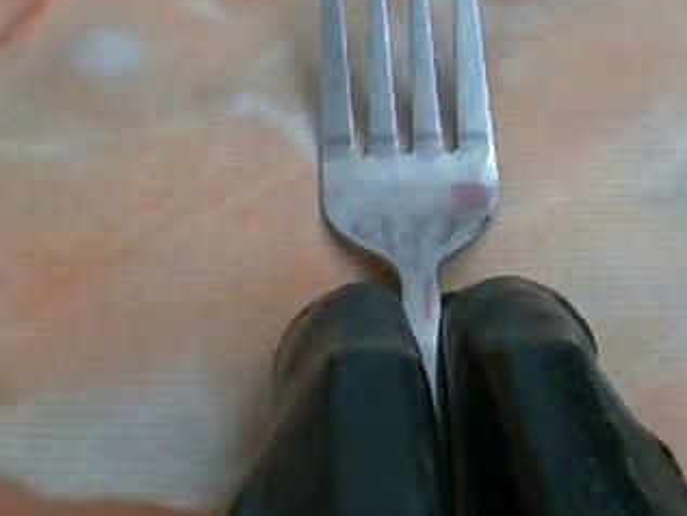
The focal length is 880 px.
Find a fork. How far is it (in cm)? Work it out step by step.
Location: (412, 202)
Edges: (319, 152), (493, 152)
Span in the image = 493 - 319 = 174 px
True span ≈ 2.3 cm
Depth = focal length × true span / span in the image = 880 × 2.3 / 174 = 11.6 cm
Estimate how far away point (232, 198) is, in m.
0.120
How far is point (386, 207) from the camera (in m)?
0.116
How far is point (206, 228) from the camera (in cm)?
11.8
